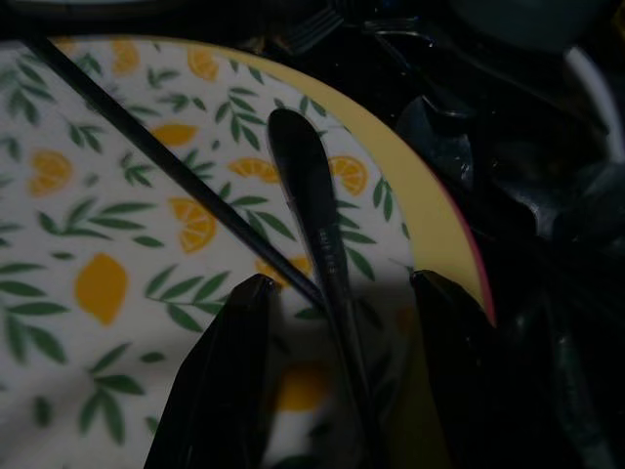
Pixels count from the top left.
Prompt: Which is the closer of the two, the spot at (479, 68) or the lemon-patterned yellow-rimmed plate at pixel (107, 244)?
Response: lemon-patterned yellow-rimmed plate at pixel (107, 244)

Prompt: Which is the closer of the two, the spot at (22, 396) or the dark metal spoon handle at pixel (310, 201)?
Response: spot at (22, 396)

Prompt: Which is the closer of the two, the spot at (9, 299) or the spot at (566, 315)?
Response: spot at (9, 299)

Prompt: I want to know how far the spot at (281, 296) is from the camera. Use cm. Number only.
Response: 11

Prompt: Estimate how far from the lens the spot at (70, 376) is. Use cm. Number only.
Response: 10

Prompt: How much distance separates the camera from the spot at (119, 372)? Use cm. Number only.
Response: 10

